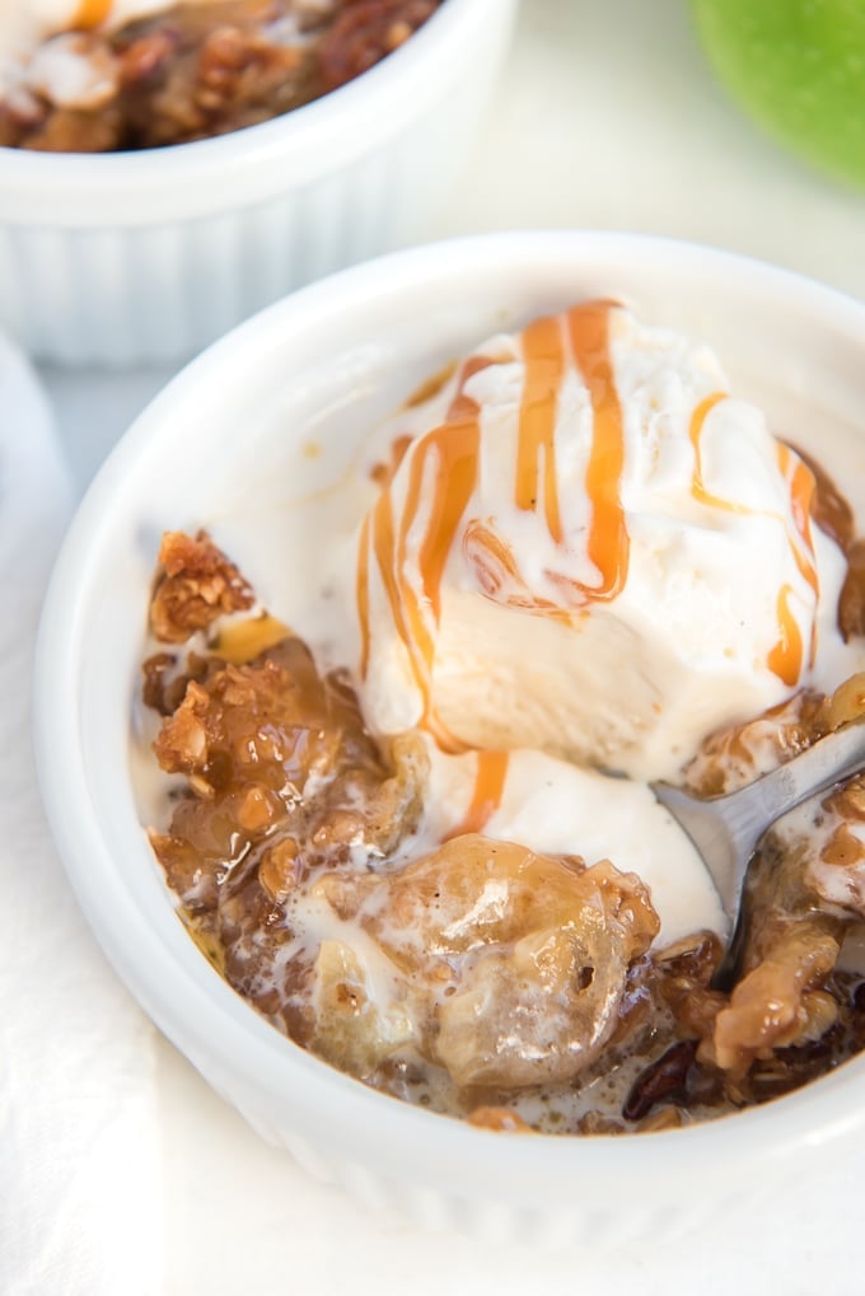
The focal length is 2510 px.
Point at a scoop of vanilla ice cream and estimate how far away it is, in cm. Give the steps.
Pixel: (590, 555)
Edges: (360, 640), (808, 469)
Apparent span = √((808 − 360)² + (640 − 469)²) = 480 px
Physical span ≈ 5.0 cm
Depth = focal length × physical span ÷ apparent span = 2510 × 5.0 ÷ 480 = 26.1 cm
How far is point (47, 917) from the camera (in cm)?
26.6
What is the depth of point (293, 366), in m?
0.284
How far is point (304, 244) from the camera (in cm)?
30.2
